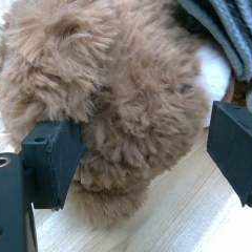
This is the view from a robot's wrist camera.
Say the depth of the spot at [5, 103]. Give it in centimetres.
about 10 centimetres
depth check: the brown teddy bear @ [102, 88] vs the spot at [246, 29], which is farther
the spot at [246, 29]
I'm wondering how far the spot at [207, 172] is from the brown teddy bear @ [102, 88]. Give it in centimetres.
about 12 centimetres
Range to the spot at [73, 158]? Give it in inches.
about 4 inches
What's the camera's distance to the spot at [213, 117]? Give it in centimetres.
about 11 centimetres
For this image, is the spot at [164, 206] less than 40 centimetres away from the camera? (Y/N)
Y
